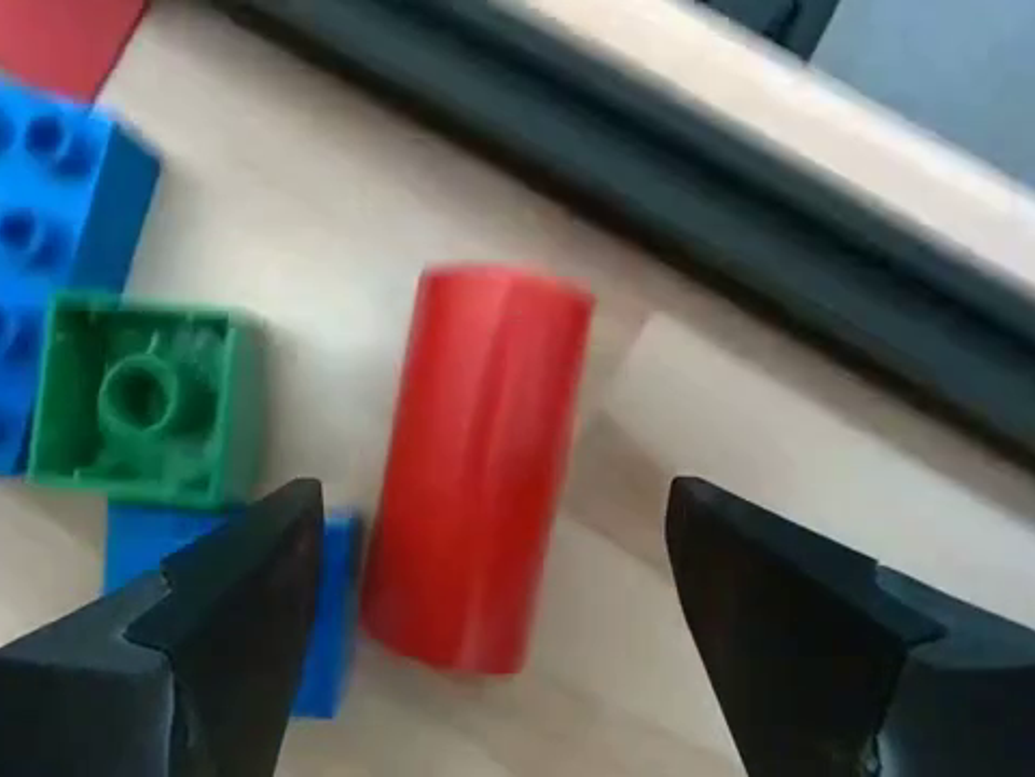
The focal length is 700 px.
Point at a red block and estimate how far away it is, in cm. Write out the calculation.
Position in the image: (475, 462)
Edges: (437, 667), (512, 266)
Size in pixels = √((512 − 437)² + (667 − 266)²) = 408 px
True size ≈ 6.3 cm
Depth = focal length × true size / size in pixels = 700 × 6.3 / 408 = 10.8 cm
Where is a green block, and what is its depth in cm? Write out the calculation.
Position in the image: (139, 398)
Edges: (138, 503), (162, 304)
Size in pixels = √((162 − 138)² + (503 − 304)²) = 200 px
True size ≈ 3.2 cm
Depth = focal length × true size / size in pixels = 700 × 3.2 / 200 = 11.2 cm
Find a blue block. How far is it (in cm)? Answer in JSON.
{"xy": [1, 273], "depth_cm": 11.6}
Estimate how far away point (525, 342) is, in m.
0.108
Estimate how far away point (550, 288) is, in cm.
10.8
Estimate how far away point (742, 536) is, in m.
0.083
